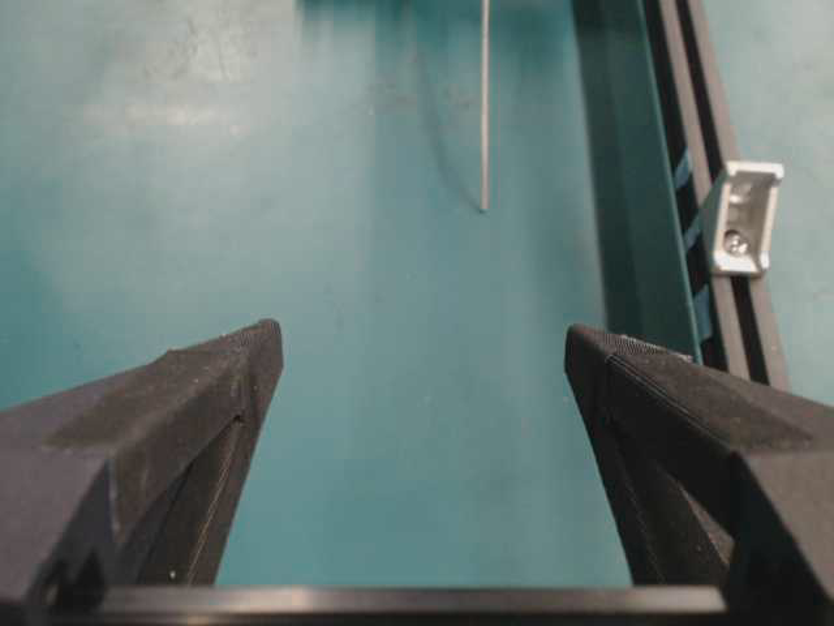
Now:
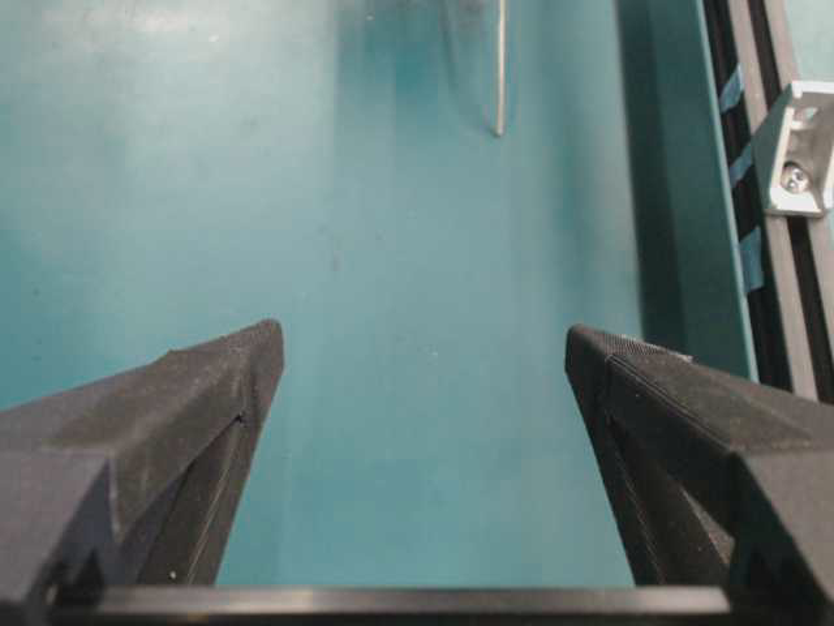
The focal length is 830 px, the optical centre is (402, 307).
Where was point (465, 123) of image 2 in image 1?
[454, 201]
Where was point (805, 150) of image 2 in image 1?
[745, 220]
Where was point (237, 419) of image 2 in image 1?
on the gripper
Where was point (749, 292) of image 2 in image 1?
[702, 342]
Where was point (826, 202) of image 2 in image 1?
[763, 263]
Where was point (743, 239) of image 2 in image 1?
[695, 297]
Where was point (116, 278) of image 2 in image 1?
[147, 332]
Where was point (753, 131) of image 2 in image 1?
[700, 205]
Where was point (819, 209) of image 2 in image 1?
[757, 269]
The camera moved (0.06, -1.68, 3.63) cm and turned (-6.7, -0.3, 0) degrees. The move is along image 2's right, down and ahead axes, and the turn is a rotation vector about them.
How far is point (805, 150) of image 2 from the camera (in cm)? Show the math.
Match in image 1: (745, 220)
Lens distortion: small
Without the rotation = (745, 220) rotated by (6.7, 0.3, 0) degrees = (757, 120)
Shift in x = 757 - 805 = -48 px
Pixels from centre = 757 - 402 = 355 px
Depth = (focal length · move right - pixels from centre · move ahead) / shift = (830 · 0.06 - 355 · 3.63) / (-48) = (49.8 - 1288.65) / (-48) = -1238.85 / (-48) = 25.8 cm
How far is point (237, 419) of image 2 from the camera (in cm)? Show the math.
Match in image 1: it moves with the camera, so can't triangulate
Depth by eye ≈ 14.3 cm
